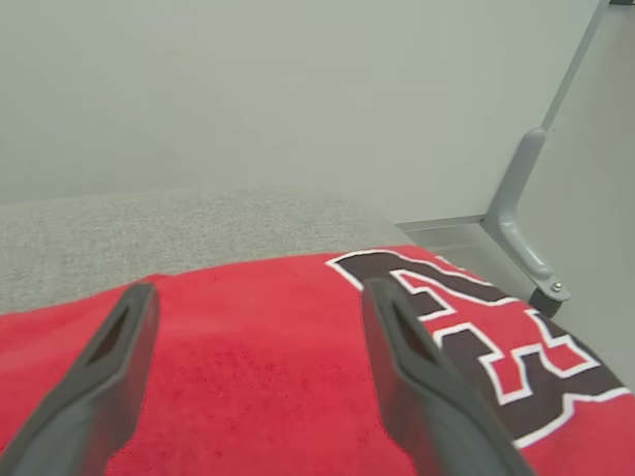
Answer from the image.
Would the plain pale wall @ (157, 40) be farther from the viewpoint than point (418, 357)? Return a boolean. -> true
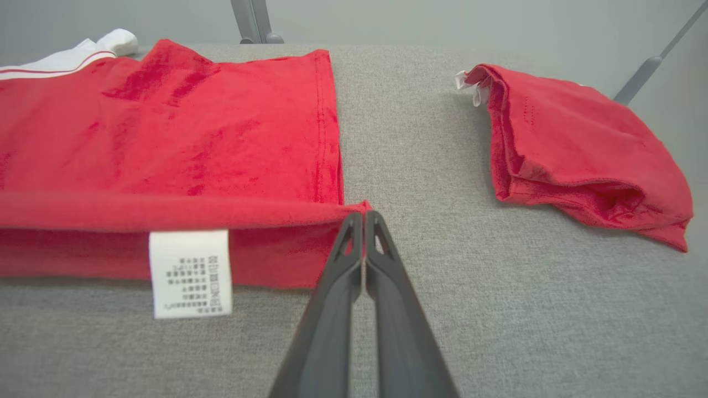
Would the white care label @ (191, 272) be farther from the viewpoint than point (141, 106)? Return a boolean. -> false
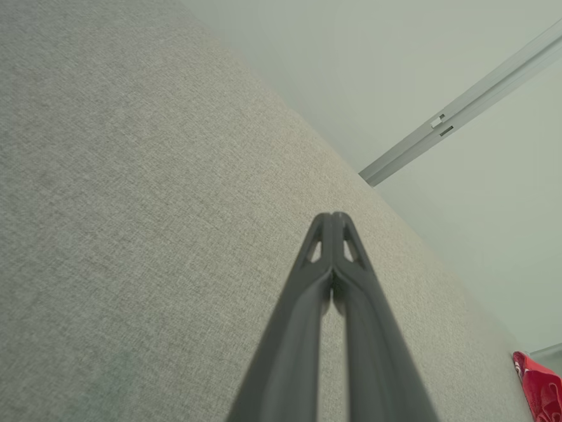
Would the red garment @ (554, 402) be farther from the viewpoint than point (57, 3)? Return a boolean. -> true
